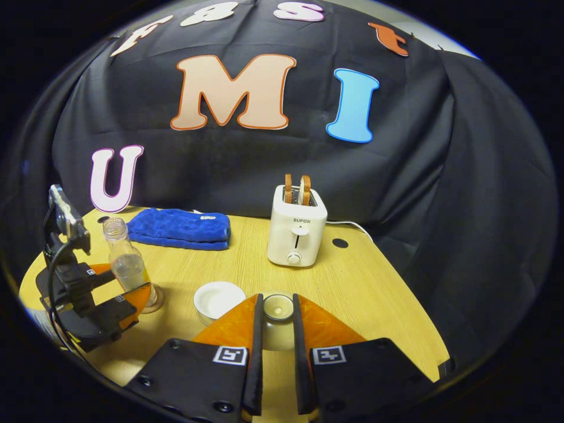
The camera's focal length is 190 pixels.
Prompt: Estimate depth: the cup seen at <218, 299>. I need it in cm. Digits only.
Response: 28

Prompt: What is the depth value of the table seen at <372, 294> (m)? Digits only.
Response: 0.38

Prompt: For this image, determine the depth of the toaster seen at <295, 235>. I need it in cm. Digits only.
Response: 42

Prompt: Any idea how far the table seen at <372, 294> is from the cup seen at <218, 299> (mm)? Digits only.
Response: 353

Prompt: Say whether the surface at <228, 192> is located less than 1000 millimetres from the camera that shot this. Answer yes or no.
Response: yes

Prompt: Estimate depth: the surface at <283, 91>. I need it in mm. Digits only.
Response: 492

